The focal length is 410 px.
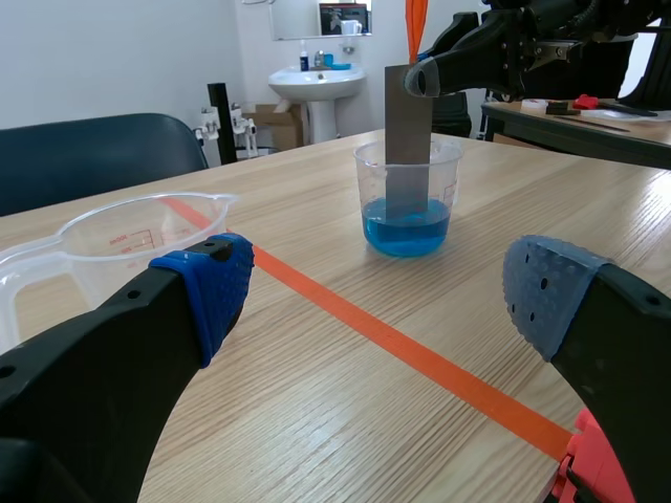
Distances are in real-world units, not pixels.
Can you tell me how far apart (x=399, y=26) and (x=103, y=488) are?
2766 mm

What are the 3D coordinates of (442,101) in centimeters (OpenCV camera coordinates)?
(60.7, -92.3, 239.8)

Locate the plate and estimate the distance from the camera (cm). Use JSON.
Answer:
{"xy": [408, 130], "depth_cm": 34.1}

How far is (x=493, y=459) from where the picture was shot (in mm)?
188

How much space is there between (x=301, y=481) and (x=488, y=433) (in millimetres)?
93

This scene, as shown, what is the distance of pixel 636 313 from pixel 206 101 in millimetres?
2779

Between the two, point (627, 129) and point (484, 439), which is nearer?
point (484, 439)

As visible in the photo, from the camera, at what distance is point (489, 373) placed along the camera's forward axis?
0.776 feet

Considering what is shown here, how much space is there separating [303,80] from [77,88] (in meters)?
1.160

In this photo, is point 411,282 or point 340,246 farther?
point 340,246

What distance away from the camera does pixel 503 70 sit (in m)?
0.314

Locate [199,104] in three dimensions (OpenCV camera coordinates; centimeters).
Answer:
(-84.9, -94.5, 250.0)

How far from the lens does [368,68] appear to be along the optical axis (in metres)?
2.542

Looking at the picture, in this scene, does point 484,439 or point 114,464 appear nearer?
point 114,464

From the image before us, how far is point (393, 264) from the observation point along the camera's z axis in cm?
35.7

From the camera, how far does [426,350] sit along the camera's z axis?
256 mm

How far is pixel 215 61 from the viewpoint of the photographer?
2.502 m

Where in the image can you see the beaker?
[409, 200]

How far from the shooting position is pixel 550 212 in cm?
44.9
